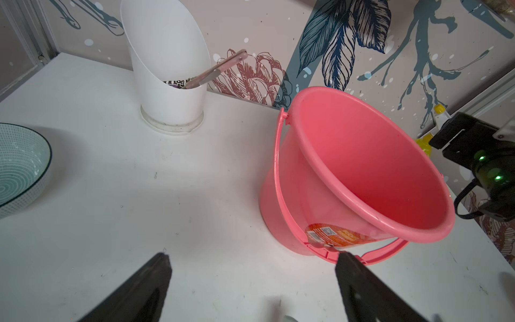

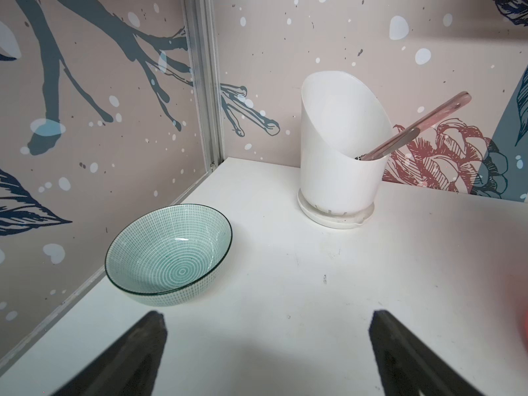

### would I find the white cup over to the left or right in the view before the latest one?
left

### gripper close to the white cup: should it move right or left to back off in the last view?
left

